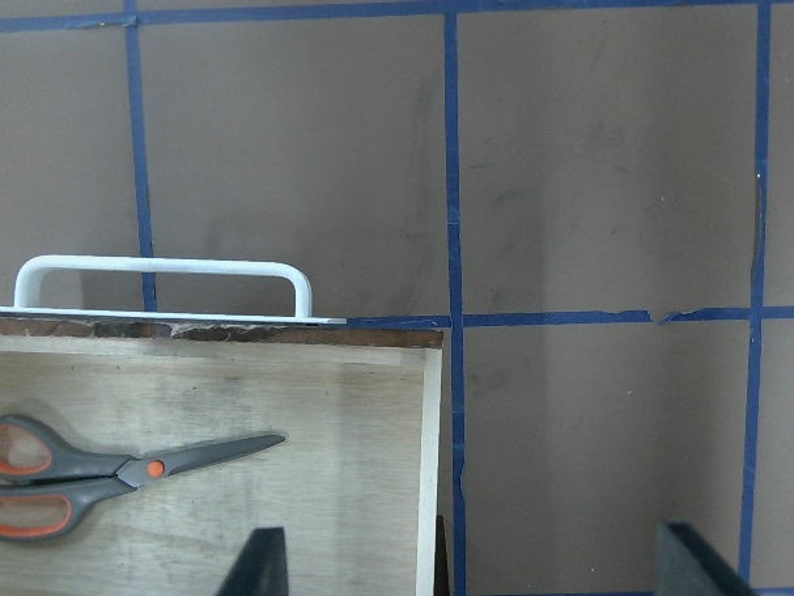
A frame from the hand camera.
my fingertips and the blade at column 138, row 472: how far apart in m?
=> 0.271 meters
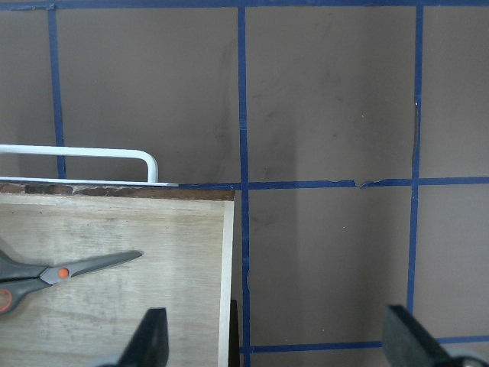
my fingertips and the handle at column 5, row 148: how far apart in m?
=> 0.295 meters
